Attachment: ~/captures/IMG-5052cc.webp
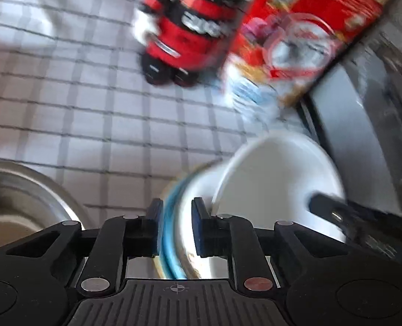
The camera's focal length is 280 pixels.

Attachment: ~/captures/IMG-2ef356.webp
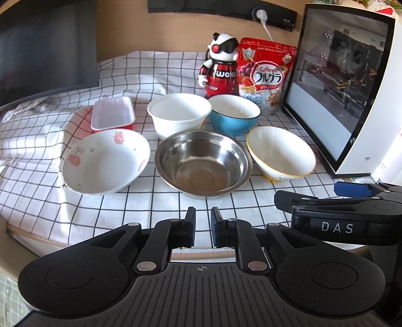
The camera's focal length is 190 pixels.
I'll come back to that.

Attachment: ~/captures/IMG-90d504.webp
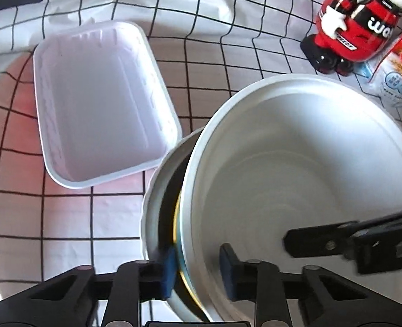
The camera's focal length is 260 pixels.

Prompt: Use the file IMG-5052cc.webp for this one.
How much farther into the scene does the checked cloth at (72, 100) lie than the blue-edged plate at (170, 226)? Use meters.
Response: About 0.095 m

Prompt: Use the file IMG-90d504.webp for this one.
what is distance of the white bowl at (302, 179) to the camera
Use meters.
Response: About 0.161 m

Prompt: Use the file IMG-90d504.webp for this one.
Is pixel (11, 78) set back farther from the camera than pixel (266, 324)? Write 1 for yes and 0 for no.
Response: 1

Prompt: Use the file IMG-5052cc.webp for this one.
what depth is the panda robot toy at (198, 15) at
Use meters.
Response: About 0.262 m

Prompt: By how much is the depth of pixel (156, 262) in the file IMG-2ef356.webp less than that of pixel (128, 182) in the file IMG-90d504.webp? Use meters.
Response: 0.164 m

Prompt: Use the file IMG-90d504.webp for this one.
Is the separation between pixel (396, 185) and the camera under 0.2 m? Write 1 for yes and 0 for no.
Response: 1

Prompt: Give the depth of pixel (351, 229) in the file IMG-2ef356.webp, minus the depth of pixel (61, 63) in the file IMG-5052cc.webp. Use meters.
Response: -0.218 m

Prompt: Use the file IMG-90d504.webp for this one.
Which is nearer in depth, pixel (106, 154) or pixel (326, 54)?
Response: Pixel (106, 154)

